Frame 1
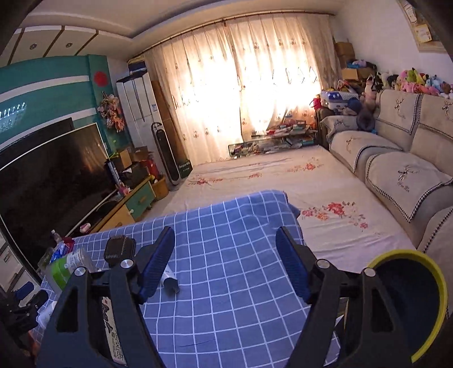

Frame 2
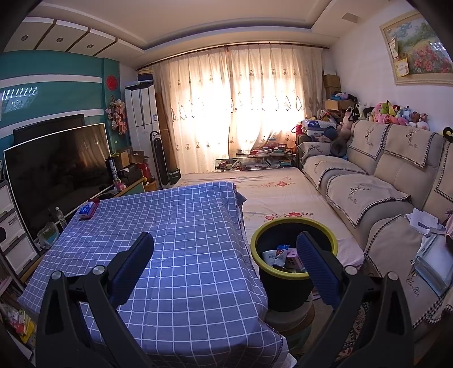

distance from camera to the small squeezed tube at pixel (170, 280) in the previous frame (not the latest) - 0.20 m
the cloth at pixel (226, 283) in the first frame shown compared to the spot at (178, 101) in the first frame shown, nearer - the cloth at pixel (226, 283) in the first frame shown
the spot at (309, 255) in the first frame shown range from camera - 0.08 m
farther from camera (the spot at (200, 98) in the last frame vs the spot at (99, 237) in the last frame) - the spot at (200, 98) in the last frame
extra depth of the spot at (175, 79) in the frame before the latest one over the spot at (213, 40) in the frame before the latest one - 0.34 m
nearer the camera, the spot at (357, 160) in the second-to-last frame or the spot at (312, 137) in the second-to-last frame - the spot at (357, 160) in the second-to-last frame
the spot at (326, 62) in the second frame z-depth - 2.03 m
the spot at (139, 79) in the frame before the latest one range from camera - 1.88 m
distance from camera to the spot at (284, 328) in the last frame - 0.39 m
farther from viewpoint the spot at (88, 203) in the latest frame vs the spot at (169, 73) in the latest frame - the spot at (169, 73) in the latest frame
